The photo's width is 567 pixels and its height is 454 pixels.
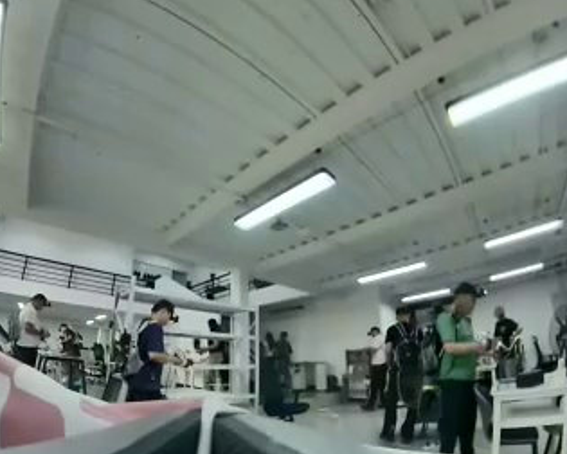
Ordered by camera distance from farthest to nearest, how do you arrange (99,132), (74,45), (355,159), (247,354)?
(247,354), (355,159), (99,132), (74,45)

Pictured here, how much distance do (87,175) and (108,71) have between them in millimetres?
1370

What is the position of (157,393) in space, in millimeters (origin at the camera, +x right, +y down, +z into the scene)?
(-1040, 1430, 1863)

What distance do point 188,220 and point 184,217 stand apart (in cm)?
9.7

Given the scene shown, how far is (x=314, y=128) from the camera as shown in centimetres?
229.1

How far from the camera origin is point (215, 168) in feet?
8.96

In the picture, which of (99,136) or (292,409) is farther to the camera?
(292,409)

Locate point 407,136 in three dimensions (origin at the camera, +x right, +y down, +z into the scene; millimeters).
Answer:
(1175, -862, 2561)

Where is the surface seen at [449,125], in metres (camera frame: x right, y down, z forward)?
(1.541, -0.958, 2.430)

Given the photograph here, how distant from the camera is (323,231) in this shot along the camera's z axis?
13.935ft

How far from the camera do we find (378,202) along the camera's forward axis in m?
3.60

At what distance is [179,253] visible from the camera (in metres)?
3.99

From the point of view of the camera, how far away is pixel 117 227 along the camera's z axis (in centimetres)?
338.1

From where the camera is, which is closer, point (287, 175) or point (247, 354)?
point (287, 175)

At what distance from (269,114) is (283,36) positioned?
25.90 inches

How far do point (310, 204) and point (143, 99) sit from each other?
2.27 m

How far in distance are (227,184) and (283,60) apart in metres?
1.42

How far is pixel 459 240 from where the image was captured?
4.75 m

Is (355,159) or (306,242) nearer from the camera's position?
(355,159)

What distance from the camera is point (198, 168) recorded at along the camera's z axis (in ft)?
8.84

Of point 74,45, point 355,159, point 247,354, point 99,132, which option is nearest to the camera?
point 74,45

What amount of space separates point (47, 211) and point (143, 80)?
2.39m

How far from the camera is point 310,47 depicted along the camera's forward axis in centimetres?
175.4
